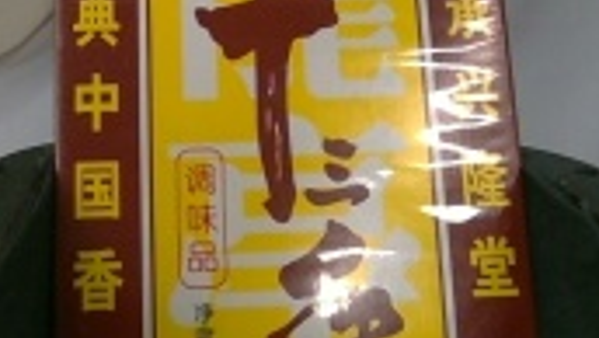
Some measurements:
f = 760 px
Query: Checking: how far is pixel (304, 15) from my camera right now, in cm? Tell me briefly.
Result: From the lens, pixel (304, 15) is about 8.8 centimeters away.
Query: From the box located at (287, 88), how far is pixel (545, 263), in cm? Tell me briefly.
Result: Pixel (545, 263) lies at a distance from the box located at (287, 88) of about 3.4 centimeters.
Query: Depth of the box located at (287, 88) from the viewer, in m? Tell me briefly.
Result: Relative to the camera, the box located at (287, 88) sits at a depth of 0.086 meters.
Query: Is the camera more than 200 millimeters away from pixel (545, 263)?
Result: No
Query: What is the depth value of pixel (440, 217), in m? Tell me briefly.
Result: The depth of pixel (440, 217) is 0.087 meters.
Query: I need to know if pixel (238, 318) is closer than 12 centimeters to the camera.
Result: Yes
